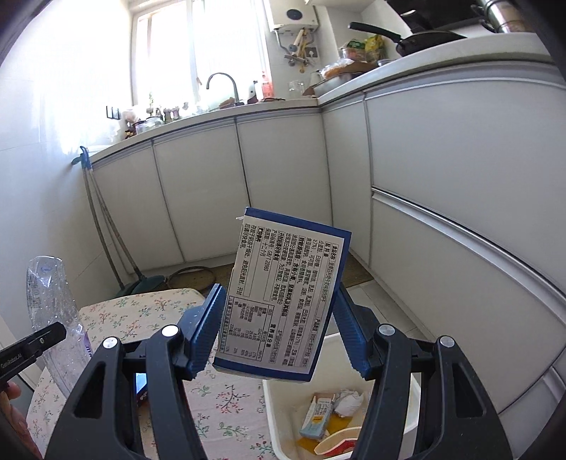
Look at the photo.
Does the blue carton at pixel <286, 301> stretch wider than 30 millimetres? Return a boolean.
true
